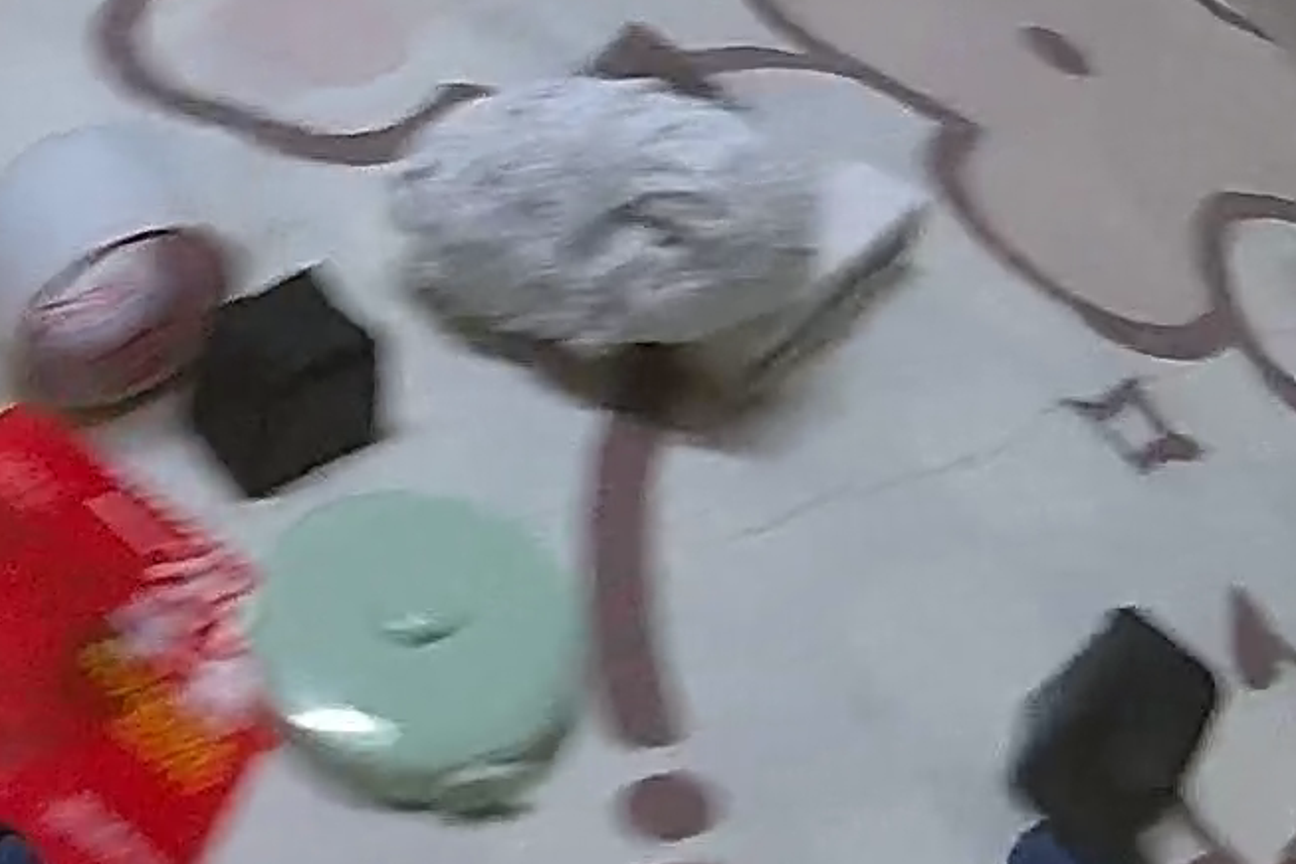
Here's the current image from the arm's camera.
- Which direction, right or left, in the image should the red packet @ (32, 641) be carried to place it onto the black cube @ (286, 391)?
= right
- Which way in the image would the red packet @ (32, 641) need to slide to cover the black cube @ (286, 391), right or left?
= right
